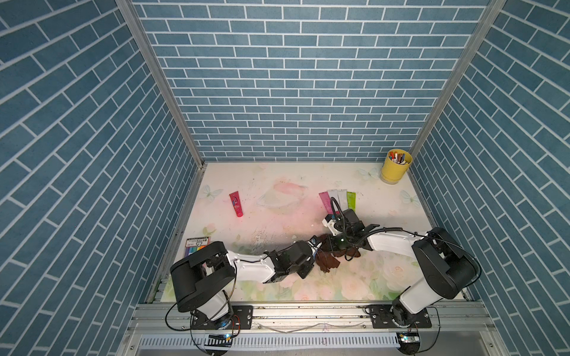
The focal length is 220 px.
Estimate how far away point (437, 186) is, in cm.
103.2
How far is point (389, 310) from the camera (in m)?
0.763
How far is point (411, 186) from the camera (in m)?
1.145
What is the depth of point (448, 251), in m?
0.506
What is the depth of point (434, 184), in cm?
104.8
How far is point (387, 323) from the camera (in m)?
0.745
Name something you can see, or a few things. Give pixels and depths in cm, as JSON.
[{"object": "red toothpaste tube", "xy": [235, 197], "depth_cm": 105.8}, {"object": "pens in cup", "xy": [399, 158], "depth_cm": 109.4}, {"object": "aluminium front rail", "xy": [334, 317], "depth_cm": 76.8}, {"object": "yellow cup", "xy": [397, 162], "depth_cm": 109.6}]
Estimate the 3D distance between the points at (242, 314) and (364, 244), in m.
0.479
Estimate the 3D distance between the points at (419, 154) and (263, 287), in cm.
102.1
